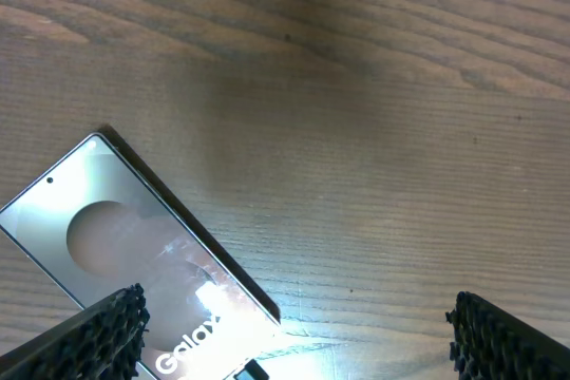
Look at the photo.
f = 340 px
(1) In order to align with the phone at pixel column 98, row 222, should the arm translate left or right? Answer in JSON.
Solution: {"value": "left"}
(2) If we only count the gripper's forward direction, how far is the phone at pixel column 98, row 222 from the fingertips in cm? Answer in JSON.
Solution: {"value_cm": 9.9}
